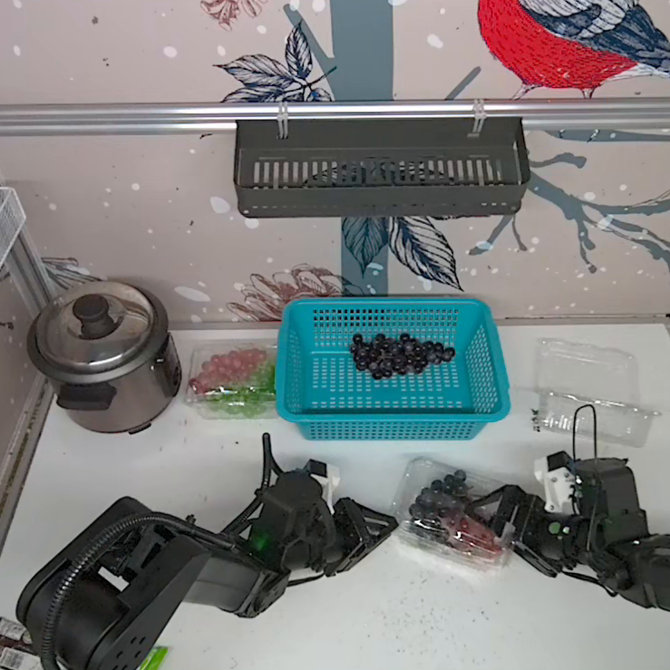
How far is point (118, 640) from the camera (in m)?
0.47
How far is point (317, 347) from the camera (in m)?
1.19
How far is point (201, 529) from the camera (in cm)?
60.0
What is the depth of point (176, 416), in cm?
110.5
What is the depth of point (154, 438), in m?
1.09
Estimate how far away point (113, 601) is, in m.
0.50
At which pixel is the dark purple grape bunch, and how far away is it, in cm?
(382, 355), 114.6 cm
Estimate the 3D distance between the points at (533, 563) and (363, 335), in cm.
49.5
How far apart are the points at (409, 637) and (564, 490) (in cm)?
28.1
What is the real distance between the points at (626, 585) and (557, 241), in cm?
66.5
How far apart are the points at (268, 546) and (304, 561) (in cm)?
6.4
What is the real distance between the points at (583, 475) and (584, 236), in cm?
55.5
